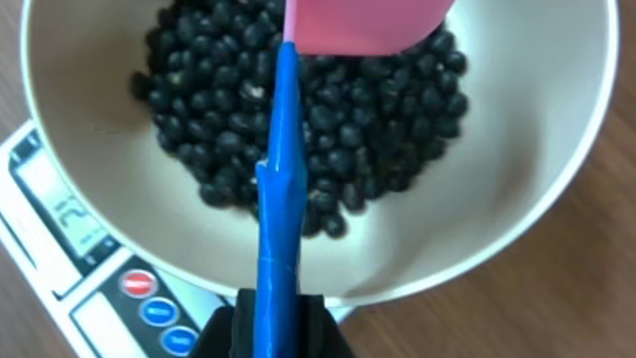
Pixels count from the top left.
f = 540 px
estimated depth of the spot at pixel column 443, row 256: 148mm
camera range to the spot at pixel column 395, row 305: 233mm
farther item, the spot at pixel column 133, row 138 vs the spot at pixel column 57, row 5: The spot at pixel column 133, row 138
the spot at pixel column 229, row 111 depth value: 194mm
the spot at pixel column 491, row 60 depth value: 199mm
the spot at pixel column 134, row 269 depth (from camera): 217mm
